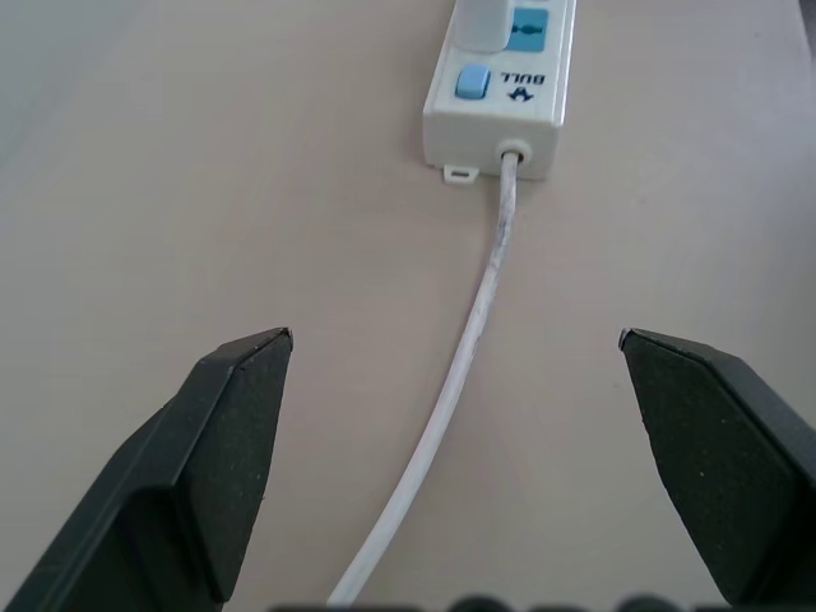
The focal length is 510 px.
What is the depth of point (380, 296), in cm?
20.2
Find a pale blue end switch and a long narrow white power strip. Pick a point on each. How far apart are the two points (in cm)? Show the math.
Pale blue end switch: pixel (474, 77), depth ≈ 20.3 cm
Long narrow white power strip: pixel (389, 522), depth ≈ 15.2 cm
Offset in the image plane ≈ 16.2 cm
Depth offset = 20.3 − 15.2 = 5.1 cm
Distance = √(offset in the image plane² + depth offset²) = √(16.2² + 5.1²) = 17.0 cm
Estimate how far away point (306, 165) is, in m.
0.24
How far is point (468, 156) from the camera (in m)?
0.22
